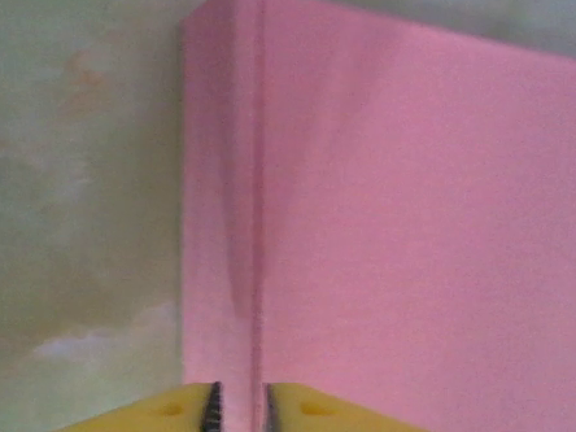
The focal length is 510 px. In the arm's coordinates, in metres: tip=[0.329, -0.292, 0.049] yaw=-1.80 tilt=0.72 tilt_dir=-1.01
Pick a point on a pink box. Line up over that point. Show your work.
Pink box: pixel (419, 200)
Spot straight below the gripper: (167, 333)
Gap right in the picture ~ 0.059 m
Gap up in the picture ~ 0.033 m
Picture right, in the arm's axes = (cos(yaw), sin(yaw)) = (cos(-1.80), sin(-1.80)) = (-0.227, -0.974)
Picture up, in the arm's axes = (-sin(yaw), cos(yaw)) = (0.974, -0.227)
Move = gap right * picture right + gap up * picture up = 0.059 * (-0.227, -0.974) + 0.033 * (0.974, -0.227) = (0.019, -0.065) m
Target = tip + move = (0.329, -0.292) + (0.019, -0.065) = (0.348, -0.357) m
Distance to move = sqrt(0.019**2 + (-0.065)**2) = 0.068 m
Lined up already (within 0.02 m)? 0.068 >= 0.02, so no
